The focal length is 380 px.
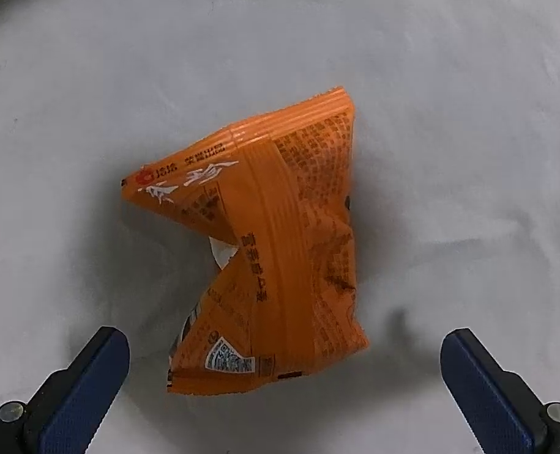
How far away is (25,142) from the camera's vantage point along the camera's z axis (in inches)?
5.52

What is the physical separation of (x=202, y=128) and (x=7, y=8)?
0.122 metres

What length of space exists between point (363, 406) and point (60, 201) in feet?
0.567

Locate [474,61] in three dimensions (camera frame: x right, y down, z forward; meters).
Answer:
(0.074, -0.063, 0.121)

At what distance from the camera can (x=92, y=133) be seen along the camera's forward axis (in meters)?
0.138

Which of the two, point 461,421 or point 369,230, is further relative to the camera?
point 461,421

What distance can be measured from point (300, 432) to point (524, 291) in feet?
0.436

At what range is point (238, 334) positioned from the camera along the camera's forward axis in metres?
0.114

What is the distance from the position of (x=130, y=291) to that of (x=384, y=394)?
12.9 centimetres

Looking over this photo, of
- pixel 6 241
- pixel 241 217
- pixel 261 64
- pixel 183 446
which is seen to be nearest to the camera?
pixel 241 217

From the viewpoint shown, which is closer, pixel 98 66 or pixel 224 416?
pixel 98 66

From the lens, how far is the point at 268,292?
0.358 ft

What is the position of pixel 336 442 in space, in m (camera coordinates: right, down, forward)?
(0.030, 0.117, 0.179)

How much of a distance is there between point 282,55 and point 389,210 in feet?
0.230

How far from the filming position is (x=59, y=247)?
154 millimetres

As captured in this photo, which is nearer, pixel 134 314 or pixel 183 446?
pixel 134 314

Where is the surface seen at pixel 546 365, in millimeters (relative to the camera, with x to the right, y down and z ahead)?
(148, 78, 161)

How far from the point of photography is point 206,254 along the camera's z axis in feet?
0.490

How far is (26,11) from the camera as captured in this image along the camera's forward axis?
122mm

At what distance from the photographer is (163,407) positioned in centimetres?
17.8

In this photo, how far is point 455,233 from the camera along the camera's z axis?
0.141m

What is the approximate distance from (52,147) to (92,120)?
0.079 ft

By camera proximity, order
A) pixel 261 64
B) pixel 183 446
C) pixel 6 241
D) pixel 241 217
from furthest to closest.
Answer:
pixel 183 446
pixel 6 241
pixel 261 64
pixel 241 217
